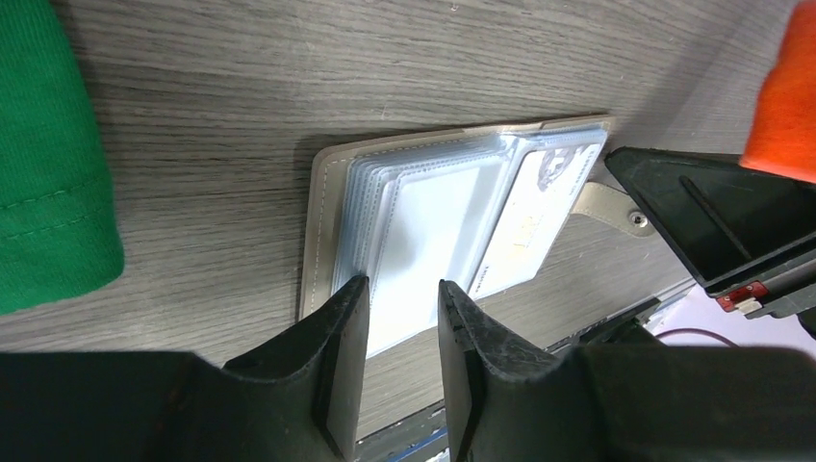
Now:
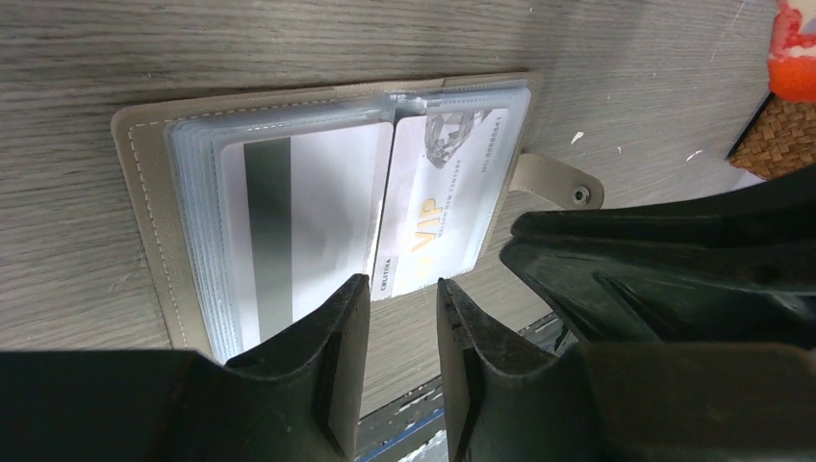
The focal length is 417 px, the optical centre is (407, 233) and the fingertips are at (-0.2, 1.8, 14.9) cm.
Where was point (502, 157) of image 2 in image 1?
[581, 184]
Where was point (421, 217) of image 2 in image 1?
[519, 231]
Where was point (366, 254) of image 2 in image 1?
[468, 263]
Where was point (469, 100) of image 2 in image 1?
[561, 140]
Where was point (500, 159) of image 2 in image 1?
[580, 185]
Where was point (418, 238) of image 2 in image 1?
[512, 248]
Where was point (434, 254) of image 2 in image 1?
[519, 263]
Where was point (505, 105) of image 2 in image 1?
[594, 143]
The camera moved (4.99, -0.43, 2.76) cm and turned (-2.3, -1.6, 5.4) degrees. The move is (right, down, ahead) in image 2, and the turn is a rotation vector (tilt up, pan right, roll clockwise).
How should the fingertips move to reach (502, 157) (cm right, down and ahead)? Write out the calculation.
Same point in image 1: (581, 184)
Lens distortion: small
With the camera's turn undone = (581, 184) rotated by (2.3, 1.6, -5.4) degrees = (590, 149)
Shift in x = 590 - 502 = 88 px
Pixels from centre = 590 - 407 = 183 px
Depth = (focal length · move right - pixels from centre · move ahead) / shift = (417 · 4.99 - 183 · 2.76) / 88 = (2080.83 - 505.08) / 88 = 1575.75 / 88 = 17.9 cm
Right of the camera = (x - centre x) · depth / focal length = (502 - 407) · 17.9 / 417 = 4.1 cm
Down from the camera = (y - centre y) · depth / focal length = (157 - 233) · 17.9 / 417 = -3.3 cm
From the fingertips = (right, down, depth) - fingertips = (4.1, -3.3, 17.9) - (-0.2, 1.8, 14.9) = (4.3, -5.1, 3.0) cm
Would the fingertips close on that exact spot? no
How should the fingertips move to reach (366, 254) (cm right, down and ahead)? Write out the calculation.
Same point in image 1: (468, 263)
Lens distortion: small
With the camera's turn undone = (468, 263) rotated by (2.3, 1.6, -5.4) degrees = (482, 240)
Shift in x = 482 - 366 = 116 px
Pixels from centre = 482 - 407 = 75 px
Depth = (focal length · move right - pixels from centre · move ahead) / shift = (417 · 4.99 - 75 · 2.76) / 116 = (2080.83 - 207) / 116 = 1873.83 / 116 = 16.2 cm
Right of the camera = (x - centre x) · depth / focal length = (366 - 407) · 16.2 / 417 = -1.6 cm
Down from the camera = (y - centre y) · depth / focal length = (254 - 233) · 16.2 / 417 = 0.8 cm
From the fingertips = (right, down, depth) - fingertips = (-1.6, 0.8, 16.2) - (-0.2, 1.8, 14.9) = (-1.4, -1.0, 1.3) cm
Would the fingertips close on that exact spot? maybe
